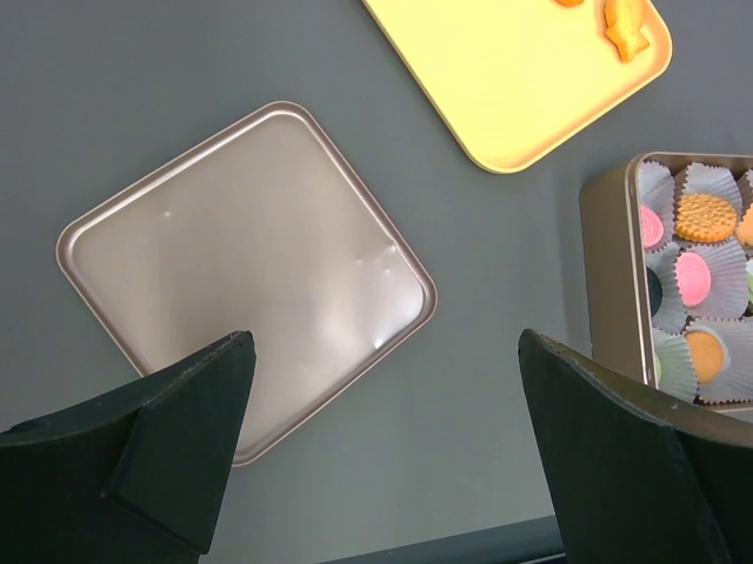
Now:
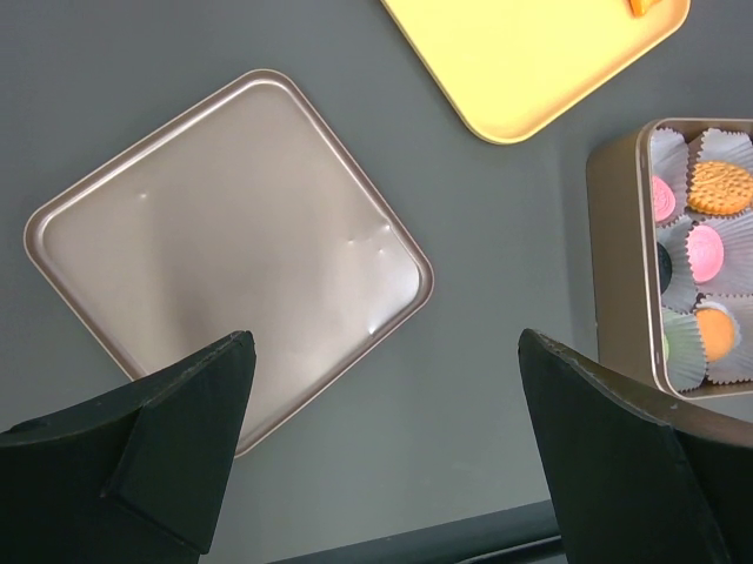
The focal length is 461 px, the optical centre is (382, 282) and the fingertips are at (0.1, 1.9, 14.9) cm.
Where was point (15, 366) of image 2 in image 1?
[42, 370]
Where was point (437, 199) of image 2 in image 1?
[440, 223]
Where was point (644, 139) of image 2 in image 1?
[632, 170]
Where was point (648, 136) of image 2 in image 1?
[636, 168]
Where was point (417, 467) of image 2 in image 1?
[419, 480]
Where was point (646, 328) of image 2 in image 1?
[638, 346]
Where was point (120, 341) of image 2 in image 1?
[140, 350]
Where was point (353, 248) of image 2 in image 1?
[361, 267]
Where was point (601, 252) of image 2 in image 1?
[595, 275]
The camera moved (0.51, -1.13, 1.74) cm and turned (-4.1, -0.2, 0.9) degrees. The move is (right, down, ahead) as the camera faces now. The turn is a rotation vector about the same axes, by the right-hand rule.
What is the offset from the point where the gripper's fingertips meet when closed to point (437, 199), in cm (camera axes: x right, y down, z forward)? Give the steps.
In image 1: (440, 223)
Lens distortion: small
Without the rotation = (440, 223) rotated by (4.1, 0.2, -0.9) degrees = (441, 188)
Parallax in y = 188 − 199 = -11 px
Pixels from centre = 188 − 282 = -94 px
Depth = (focal length × move down − pixels from centre × move ahead) / parallax = (461 × (-1.13) − (-94) × 1.74) / (-11) = (-520.93 − (-163.56)) / (-11) = -357.37 / (-11) = 32.5 cm
Right of the camera = (x − centre x) × depth / focal length = (437 − 382) × 32.5 / 461 = 3.9 cm
Down from the camera = (y − centre y) × depth / focal length = (199 − 282) × 32.5 / 461 = -5.9 cm
From the fingertips = (right, down, depth) − fingertips = (3.9, -5.9, 32.5) − (0.1, 1.9, 14.9) = (3.8, -7.8, 17.6) cm
Is that point where the fingertips would close? no
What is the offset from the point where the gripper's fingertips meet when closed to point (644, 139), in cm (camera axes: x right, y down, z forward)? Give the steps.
In image 1: (632, 170)
Lens distortion: small
Without the rotation = (632, 170) rotated by (4.1, 0.2, -0.9) degrees = (637, 130)
Parallax in y = 130 − 139 = -9 px, too small to triangulate
Depth by eye ≈ 29.2 cm
Right of the camera ≈ 16.8 cm
Down from the camera ≈ -9.2 cm
From the fingertips = (right, down, depth) − fingertips = (16.8, -9.2, 29.2) − (0.1, 1.9, 14.9) = (16.7, -11.1, 14.3) cm
Is that point where the fingertips would close? no
